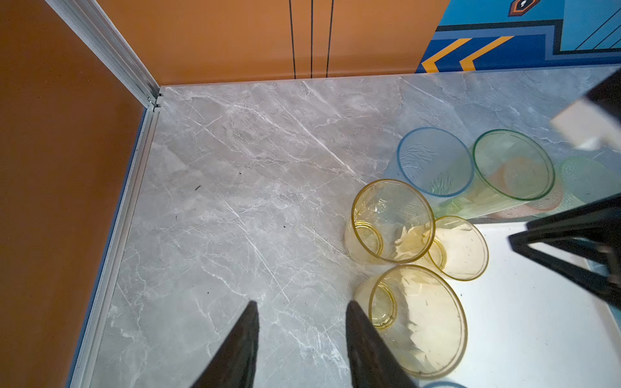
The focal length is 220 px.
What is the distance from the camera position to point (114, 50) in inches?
16.06

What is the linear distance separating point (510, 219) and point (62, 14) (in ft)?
2.542

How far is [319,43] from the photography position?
0.436 meters

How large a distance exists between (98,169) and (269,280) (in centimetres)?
36.4

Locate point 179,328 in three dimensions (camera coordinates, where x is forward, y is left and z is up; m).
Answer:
(0.317, 0.180, -0.188)

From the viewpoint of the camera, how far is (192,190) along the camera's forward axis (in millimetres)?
393

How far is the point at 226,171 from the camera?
1.330 ft

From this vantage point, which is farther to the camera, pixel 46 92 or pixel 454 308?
pixel 46 92

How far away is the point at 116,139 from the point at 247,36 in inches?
12.68

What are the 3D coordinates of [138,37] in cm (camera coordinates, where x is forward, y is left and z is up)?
(41.6, 31.3, 27.3)

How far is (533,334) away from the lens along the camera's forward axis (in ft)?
0.976

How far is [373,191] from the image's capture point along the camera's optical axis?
0.242 metres

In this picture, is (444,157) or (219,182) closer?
(444,157)

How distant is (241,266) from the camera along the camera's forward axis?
34.4 centimetres

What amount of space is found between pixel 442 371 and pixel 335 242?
0.193 m

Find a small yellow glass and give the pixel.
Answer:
(458, 247)

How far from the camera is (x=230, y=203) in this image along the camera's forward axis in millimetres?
382

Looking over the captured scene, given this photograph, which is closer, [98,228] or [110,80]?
[98,228]
